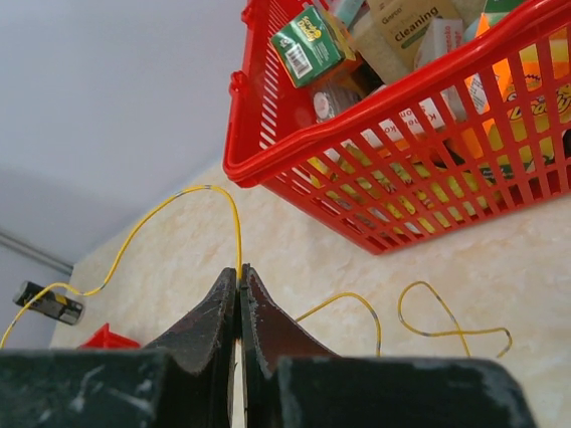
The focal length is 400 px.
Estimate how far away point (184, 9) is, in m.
0.66
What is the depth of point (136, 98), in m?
0.78
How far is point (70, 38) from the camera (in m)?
0.69
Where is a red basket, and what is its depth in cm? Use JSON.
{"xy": [386, 209], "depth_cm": 39.2}
